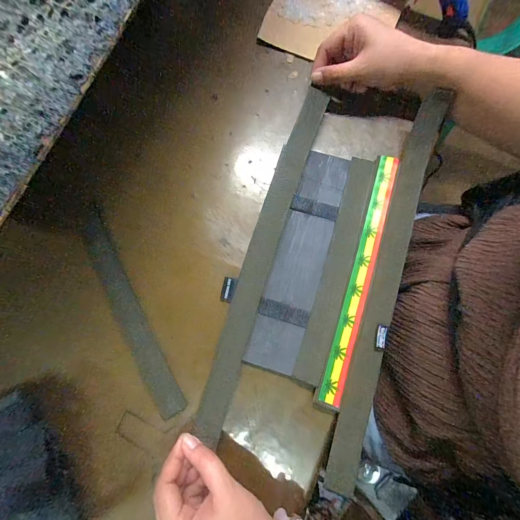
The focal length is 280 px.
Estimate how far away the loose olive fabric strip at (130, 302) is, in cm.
29.6
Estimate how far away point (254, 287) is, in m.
0.30
